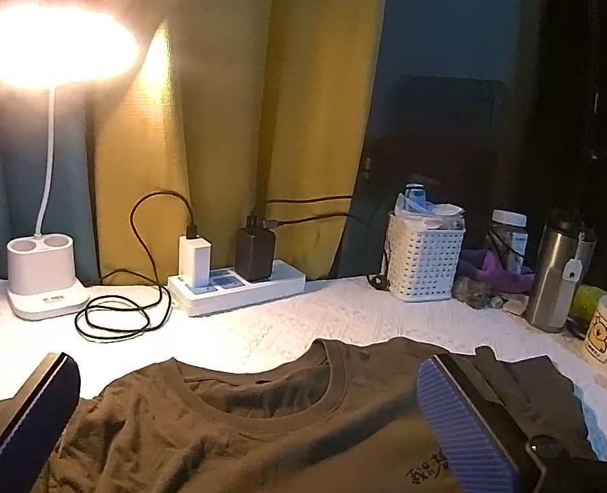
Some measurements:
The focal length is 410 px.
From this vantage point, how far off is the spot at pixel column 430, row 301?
around 61.4 centimetres
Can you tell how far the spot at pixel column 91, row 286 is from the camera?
around 50.8 centimetres
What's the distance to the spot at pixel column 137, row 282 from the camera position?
around 54.8 centimetres
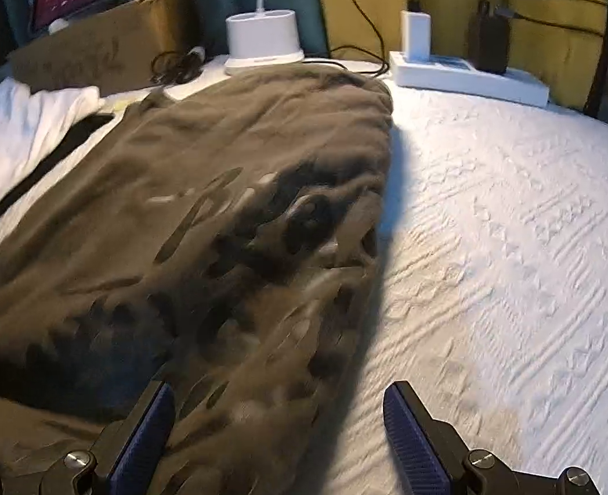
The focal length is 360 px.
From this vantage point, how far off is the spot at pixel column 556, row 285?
around 14.8 centimetres
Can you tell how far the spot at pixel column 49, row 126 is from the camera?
around 30.8 centimetres
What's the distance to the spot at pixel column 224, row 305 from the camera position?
around 13.0 centimetres
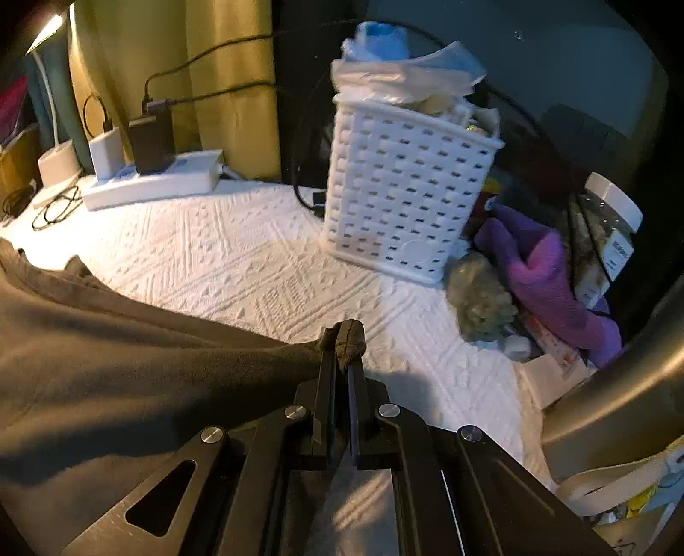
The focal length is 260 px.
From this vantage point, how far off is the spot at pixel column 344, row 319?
around 16.1 centimetres
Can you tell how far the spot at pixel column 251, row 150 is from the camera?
around 23.3 centimetres
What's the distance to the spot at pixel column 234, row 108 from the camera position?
around 19.3 centimetres
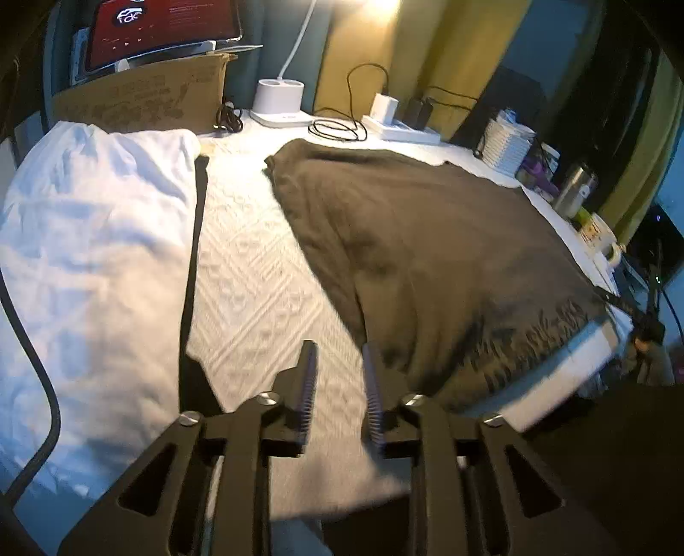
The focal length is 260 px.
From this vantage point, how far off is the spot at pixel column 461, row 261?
around 23.7 centimetres
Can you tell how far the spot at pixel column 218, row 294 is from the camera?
around 17.3 centimetres
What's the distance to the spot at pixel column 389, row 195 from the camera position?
around 29.2 centimetres
